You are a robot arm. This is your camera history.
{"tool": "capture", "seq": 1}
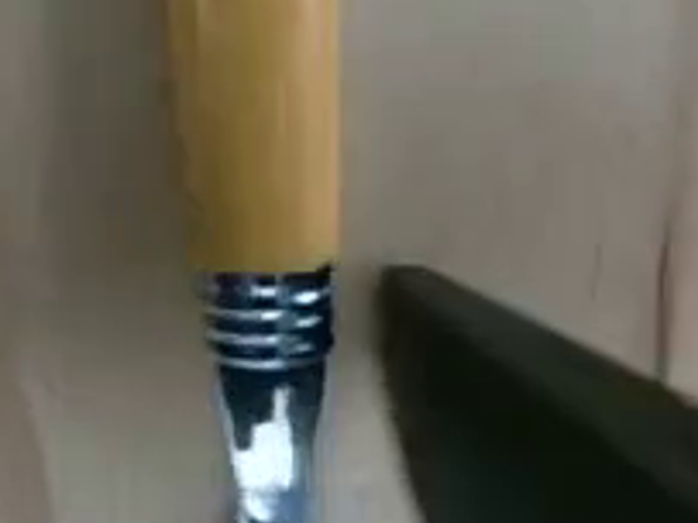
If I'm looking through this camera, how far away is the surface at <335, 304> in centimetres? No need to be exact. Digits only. 11
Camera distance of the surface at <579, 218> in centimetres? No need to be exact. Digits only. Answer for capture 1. 11
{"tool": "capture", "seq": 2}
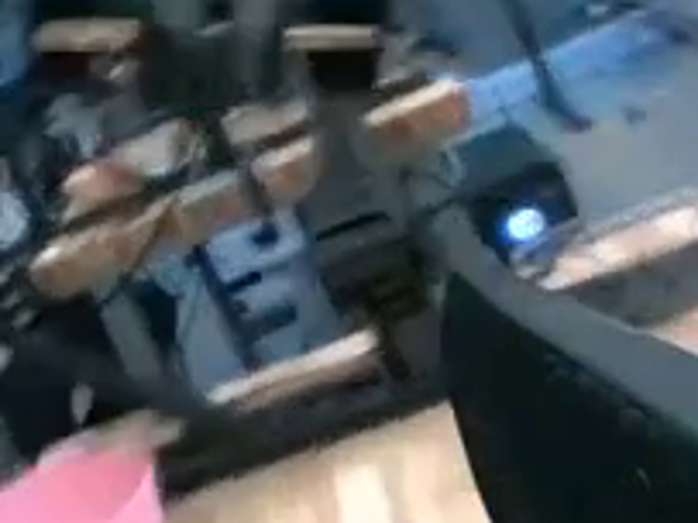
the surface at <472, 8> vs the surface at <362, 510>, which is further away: surface at <472, 8>
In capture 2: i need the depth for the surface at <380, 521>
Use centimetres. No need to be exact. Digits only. 73
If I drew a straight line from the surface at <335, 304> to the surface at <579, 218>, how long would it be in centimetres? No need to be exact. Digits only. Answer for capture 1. 2
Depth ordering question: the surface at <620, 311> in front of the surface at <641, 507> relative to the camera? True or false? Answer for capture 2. false
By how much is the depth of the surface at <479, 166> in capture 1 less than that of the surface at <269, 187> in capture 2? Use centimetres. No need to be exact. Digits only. 172
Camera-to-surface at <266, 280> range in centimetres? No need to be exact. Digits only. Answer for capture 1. 10
